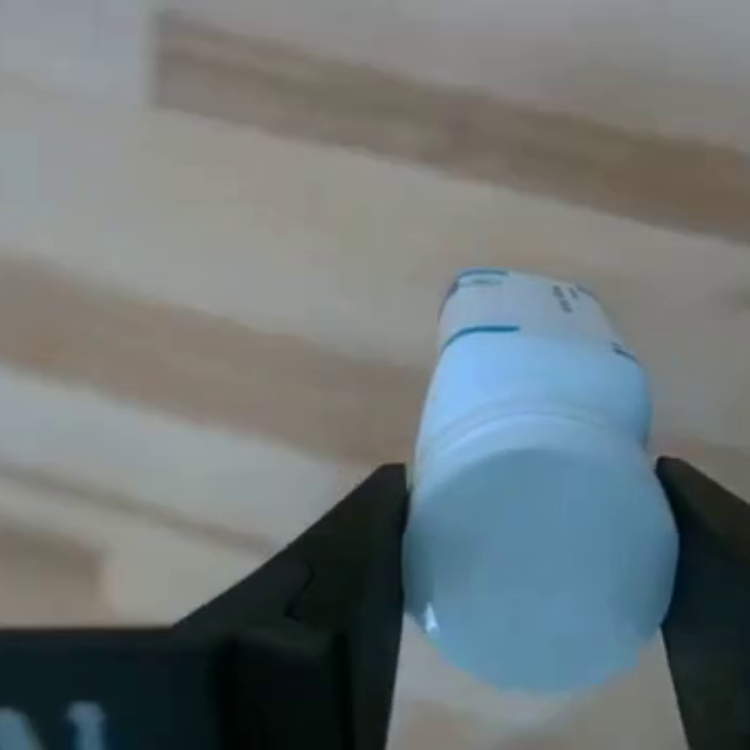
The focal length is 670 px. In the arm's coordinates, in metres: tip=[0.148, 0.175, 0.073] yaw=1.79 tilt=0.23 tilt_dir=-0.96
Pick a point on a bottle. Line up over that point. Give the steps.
Bottle: pixel (542, 538)
Spot straight below the gripper: (508, 493)
Error right in the picture: about 0.006 m
Error up in the picture: about 0.010 m (measured in the arm's xy plane; from this camera angle, the point appears below the landing spot)
Picture right, in the arm's axes = (cos(yaw), sin(yaw)) = (cos(1.79), sin(1.79)) = (-0.217, 0.976)
Picture up, in the arm's axes = (-sin(yaw), cos(yaw)) = (-0.976, -0.217)
Move = error right * picture right + error up * picture up = 0.006 * (-0.217, 0.976) + 0.010 * (-0.976, -0.217) = (-0.011, 0.004) m
Target = tip + move = (0.148, 0.175) + (-0.011, 0.004) = (0.137, 0.179) m
Distance to move = sqrt((-0.011)^2 + 0.004^2) = 0.012 m
Lined up before the move (within 0.02 m)? 0.012 < 0.02, so yes
